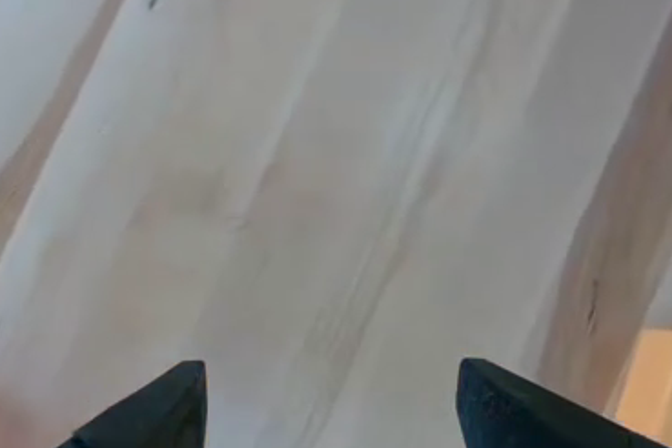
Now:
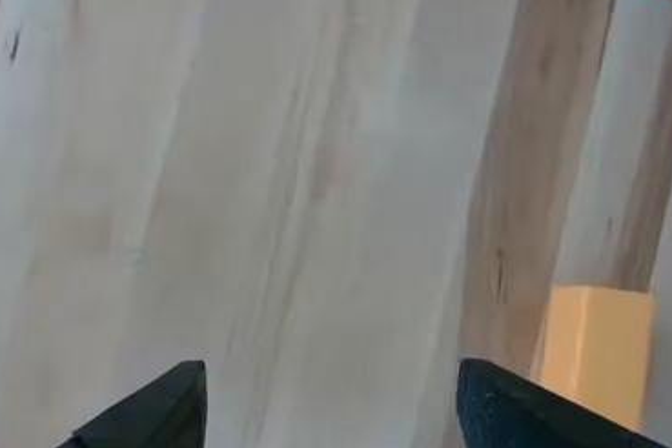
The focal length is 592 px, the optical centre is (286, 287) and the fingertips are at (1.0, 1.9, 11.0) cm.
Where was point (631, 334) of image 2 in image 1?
out of view
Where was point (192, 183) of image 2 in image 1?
[306, 162]
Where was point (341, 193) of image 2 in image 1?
[450, 200]
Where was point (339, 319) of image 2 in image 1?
[426, 321]
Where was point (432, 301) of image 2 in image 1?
[520, 320]
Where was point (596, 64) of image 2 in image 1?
out of view
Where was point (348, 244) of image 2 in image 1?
[448, 250]
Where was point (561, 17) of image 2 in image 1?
out of view
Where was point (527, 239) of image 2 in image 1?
[626, 276]
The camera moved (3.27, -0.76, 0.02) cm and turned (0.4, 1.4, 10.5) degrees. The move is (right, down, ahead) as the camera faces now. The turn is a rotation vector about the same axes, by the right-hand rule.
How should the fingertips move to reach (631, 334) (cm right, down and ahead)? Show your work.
In image 1: out of view, so can't triangulate
Depth by eye ≈ 23.1 cm
Right of the camera = (x − centre x) × depth / focal length = (631 − 286) × 23.1 / 592 = 13.5 cm
Down from the camera = (y − centre y) × depth / focal length = (334 − 287) × 23.1 / 592 = 1.8 cm
From the fingertips = (right, down, depth) − fingertips = (13.5, 1.8, 23.1) − (1.0, 1.9, 11.0) = (12.5, -0.1, 12.1) cm
Between the fingers? no
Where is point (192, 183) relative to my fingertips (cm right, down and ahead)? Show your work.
In image 1: (306, 162)
Lens distortion: small
Without the rotation = (306, 162) rotated by (-0.4, -1.4, -10.5) degrees = (269, 166)
Shift in x = 269 − 192 = 77 px
Pixels from centre = 269 − 286 = -17 px
Depth = (focal length × move right − pixels from centre × move ahead) / shift = (592 × 3.27 − (-17) × 0.02) / 77 = (1935.84 − (-0.34)) / 77 = 1936.18 / 77 = 25.1 cm
Right of the camera = (x − centre x) × depth / focal length = (192 − 286) × 25.1 / 592 = -4.0 cm
Down from the camera = (y − centre y) × depth / focal length = (183 − 287) × 25.1 / 592 = -4.4 cm
From the fingertips = (right, down, depth) − fingertips = (-4.0, -4.4, 25.1) − (1.0, 1.9, 11.0) = (-5.0, -6.3, 14.1) cm
Between the fingers? no
